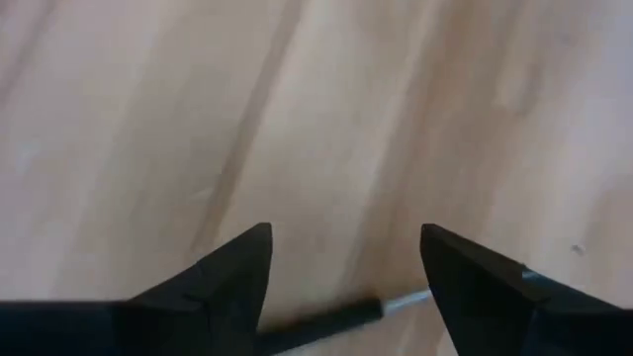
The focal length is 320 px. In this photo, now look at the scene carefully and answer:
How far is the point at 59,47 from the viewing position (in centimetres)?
10.3

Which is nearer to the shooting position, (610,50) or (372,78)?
(372,78)

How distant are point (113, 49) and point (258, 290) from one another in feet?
0.301

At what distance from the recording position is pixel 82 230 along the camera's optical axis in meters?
0.105

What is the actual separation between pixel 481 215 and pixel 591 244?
0.061 m

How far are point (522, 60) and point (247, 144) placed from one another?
122 mm

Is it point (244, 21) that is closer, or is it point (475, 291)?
point (475, 291)

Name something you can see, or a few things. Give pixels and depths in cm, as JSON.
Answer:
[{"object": "black-handled screwdriver", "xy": [341, 318], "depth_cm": 12.2}]

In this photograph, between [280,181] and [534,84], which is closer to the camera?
[280,181]

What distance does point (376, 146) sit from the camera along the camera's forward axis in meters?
0.125

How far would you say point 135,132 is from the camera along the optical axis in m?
0.108

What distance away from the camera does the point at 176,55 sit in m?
0.110

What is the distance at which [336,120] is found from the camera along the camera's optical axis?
121 mm

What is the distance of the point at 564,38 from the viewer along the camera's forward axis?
14.1 cm

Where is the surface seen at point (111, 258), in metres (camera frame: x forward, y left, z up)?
(0.107, 0.070, -0.027)

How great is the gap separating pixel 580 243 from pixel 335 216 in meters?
0.117

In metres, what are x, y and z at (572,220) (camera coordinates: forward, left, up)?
(0.144, -0.116, -0.018)

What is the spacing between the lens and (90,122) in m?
0.105
